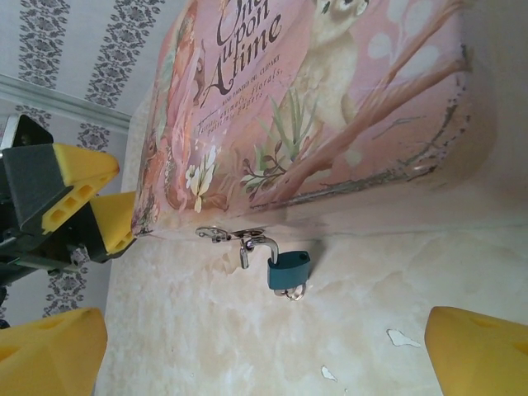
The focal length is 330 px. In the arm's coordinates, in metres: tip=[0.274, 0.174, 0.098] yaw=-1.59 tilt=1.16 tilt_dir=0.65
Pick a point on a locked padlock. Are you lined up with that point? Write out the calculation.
Locked padlock: pixel (289, 272)
Spot straight below the gripper: (430, 321)
Error right in the image ~ -0.067 m
Error up in the image ~ 0.027 m
Image right, in the arm's axes = (cos(yaw), sin(yaw)) = (cos(-1.59), sin(-1.59)) = (-0.019, -1.000)
Image up, in the arm's axes = (-sin(yaw), cos(yaw)) = (1.000, -0.019)
Move = error right * image right + error up * image up = -0.067 * (-0.019, -1.000) + 0.027 * (1.000, -0.019) = (0.028, 0.066) m
Target = tip + move = (0.274, 0.174) + (0.028, 0.066) = (0.302, 0.240) m
Length of the move = sqrt(0.028**2 + 0.066**2) = 0.072 m
Lined up (within 0.02 m)? 0.072 >= 0.02, so no
